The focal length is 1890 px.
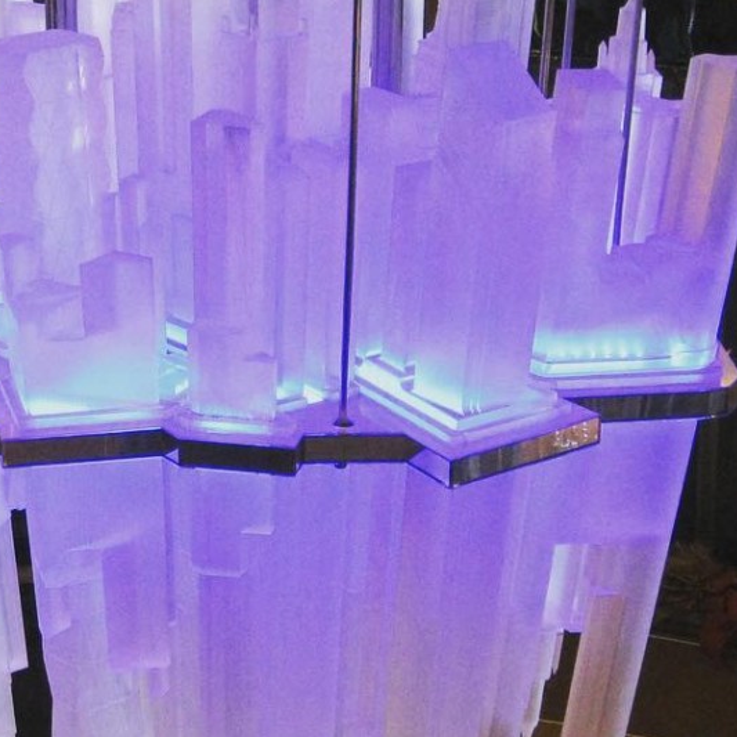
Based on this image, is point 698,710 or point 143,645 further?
point 698,710

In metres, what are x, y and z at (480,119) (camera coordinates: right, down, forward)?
(0.08, -0.18, 1.36)

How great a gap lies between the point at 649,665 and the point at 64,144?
455cm

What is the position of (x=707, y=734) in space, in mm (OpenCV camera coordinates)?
(955, 1034, 5355)

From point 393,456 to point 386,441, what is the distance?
12 millimetres

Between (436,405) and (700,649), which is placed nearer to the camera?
(436,405)

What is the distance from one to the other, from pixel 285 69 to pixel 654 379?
380 mm

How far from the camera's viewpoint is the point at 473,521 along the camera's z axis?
1527 millimetres

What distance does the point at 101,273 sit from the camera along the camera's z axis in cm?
141

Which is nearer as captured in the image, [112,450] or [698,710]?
[112,450]

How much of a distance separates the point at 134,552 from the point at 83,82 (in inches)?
16.1

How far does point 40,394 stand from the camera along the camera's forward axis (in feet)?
4.65

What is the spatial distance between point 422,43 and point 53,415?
1.56 ft

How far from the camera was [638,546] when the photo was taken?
1689 mm

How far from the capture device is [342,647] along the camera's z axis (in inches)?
64.4

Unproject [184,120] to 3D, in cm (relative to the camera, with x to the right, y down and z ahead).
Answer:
(-15, -20, 155)

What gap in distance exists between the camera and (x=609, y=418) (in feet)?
4.93

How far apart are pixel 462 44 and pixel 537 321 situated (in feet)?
0.75

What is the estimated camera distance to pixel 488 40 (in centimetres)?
153

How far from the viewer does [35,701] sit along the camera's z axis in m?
4.79

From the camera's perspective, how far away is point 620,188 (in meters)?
1.60
